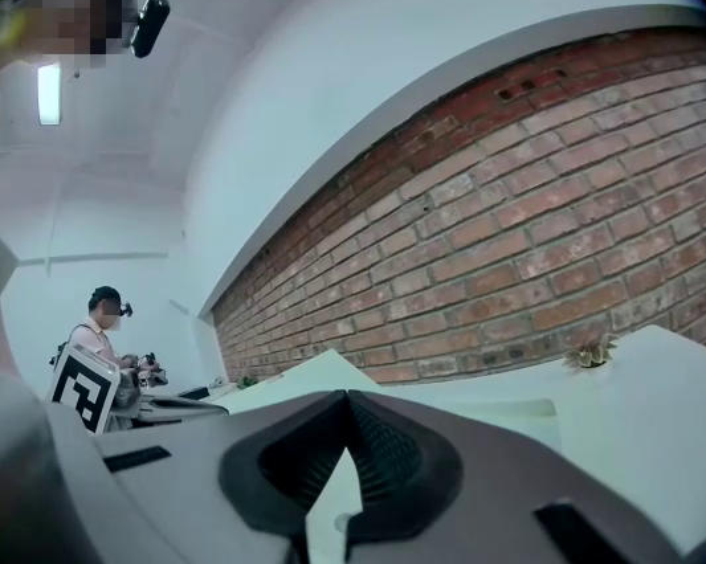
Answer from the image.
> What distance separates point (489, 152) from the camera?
Around 38.2 centimetres.
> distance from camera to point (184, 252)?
Around 174.8 centimetres.
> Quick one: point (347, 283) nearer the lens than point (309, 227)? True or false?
True.
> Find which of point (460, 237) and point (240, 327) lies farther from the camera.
Point (240, 327).
